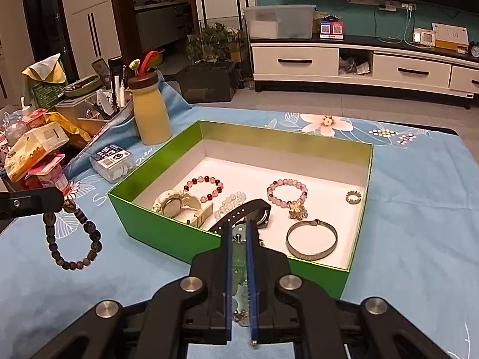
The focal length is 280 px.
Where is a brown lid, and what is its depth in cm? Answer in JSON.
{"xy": [148, 80], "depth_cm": 49.8}
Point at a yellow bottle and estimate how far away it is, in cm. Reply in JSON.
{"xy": [148, 106], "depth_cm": 52.2}
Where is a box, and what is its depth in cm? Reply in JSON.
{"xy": [246, 157], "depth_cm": 44.4}
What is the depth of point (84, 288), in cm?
26.8
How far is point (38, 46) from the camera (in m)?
2.891
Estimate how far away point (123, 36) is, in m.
2.421
